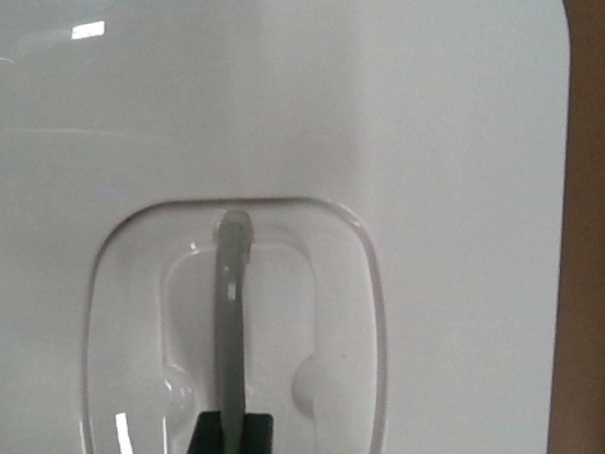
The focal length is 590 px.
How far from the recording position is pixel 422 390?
0.23 metres

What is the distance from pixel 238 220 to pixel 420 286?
0.249 ft

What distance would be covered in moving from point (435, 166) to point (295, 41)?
0.07 meters

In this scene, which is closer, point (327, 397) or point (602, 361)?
point (327, 397)

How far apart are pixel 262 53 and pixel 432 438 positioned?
15.8cm

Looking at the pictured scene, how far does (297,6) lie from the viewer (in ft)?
0.66

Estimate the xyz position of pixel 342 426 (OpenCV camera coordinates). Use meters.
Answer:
(0.015, 0.076, 0.219)

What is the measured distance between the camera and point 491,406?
0.23 metres

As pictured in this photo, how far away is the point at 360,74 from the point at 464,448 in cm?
14.8

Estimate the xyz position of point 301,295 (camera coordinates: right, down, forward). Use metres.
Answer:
(0.000, 0.025, 0.216)

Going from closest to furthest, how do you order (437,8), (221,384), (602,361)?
(221,384), (437,8), (602,361)

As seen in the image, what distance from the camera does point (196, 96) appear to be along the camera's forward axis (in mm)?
198

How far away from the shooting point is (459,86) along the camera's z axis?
0.21 m

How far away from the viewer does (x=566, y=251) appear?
40.6 centimetres

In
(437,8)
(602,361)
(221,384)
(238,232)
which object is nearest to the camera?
(221,384)

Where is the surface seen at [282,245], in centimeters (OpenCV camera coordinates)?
(-0.8, 0.7, 21.3)

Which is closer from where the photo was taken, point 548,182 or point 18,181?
point 18,181

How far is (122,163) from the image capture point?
0.640 feet

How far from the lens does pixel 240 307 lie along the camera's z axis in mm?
170

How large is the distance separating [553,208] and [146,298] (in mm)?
153

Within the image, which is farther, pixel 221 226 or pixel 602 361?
pixel 602 361

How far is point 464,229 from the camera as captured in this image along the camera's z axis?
22.4cm

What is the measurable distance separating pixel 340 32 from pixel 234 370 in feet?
0.40
